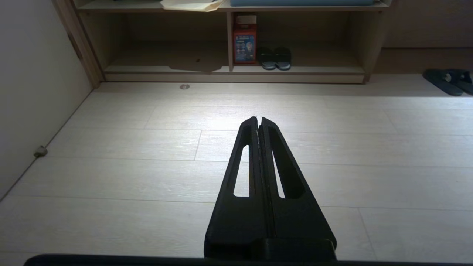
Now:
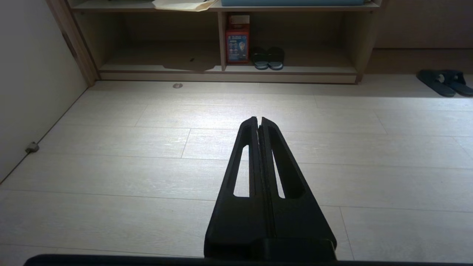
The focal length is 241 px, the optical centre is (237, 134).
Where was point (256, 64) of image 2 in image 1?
[264, 64]
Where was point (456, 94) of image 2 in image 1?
[463, 93]
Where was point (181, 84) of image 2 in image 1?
[188, 85]
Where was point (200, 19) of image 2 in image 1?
[205, 19]
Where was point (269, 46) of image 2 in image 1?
[274, 46]
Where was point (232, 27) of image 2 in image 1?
[239, 27]
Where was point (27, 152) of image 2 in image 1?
[36, 156]
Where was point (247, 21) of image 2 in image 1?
[253, 21]
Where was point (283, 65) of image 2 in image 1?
[290, 66]
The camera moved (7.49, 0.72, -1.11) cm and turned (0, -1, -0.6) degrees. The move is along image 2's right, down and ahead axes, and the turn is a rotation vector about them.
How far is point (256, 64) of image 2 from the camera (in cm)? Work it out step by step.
In image 1: (264, 64)
Lens distortion: small
Corrected for the turn = (264, 64) rotated by (0, 1, 0.6) degrees = (269, 64)
Disparity in x = 269 - 256 = 13 px
Pixels from centre = 269 - 237 = 32 px
Depth = (focal length * move right - pixels from centre * move ahead) / disparity = (241 * 7.49 - 32 * (-1.11)) / 13 = (1805.09 - (-35.52)) / 13 = 1840.61 / 13 = 141.6 cm
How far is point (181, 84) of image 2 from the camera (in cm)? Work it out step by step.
In image 1: (188, 85)
Lens distortion: small
Corrected for the turn = (188, 85) rotated by (0, 1, 0.6) degrees = (193, 85)
Disparity in x = 193 - 181 = 12 px
Pixels from centre = 193 - 237 = -44 px
Depth = (focal length * move right - pixels from centre * move ahead) / disparity = (241 * 7.49 - (-44) * (-1.11)) / 12 = (1805.09 - 48.84) / 12 = 1756.25 / 12 = 146.4 cm
